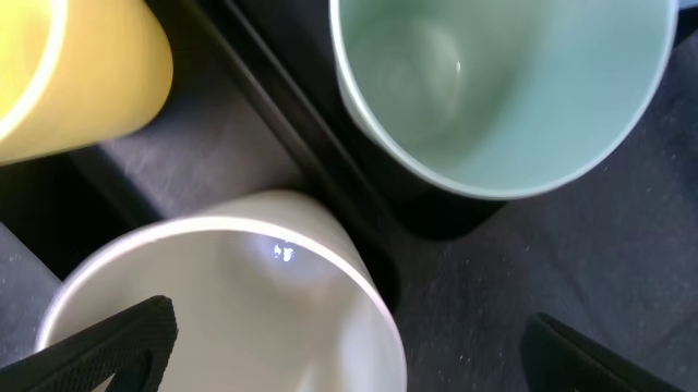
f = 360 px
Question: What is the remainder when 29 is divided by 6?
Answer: The remainder is 5, since 6 times 4 is 24.

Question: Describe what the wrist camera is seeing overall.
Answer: Three cups are seen close up: a yellow one at the upper left, a pale mint one at the upper right and an off-white one at the lower left. They are over a dark surface with a black ridged or tray-like structure running between them. Dark gripper fingers poke in at the bottom left and bottom right.

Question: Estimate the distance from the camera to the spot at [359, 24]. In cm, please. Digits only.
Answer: 14.8

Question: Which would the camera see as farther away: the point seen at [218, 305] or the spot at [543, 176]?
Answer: point seen at [218, 305]

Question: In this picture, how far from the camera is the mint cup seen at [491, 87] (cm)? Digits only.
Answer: 14.2

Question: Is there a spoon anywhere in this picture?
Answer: No, there isn't.

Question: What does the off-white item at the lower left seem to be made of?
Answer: Glossy plastic or glazed ceramic

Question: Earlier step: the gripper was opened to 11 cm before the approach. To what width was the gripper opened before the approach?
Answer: 11 cm

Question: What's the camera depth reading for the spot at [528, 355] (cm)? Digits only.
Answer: 9.5

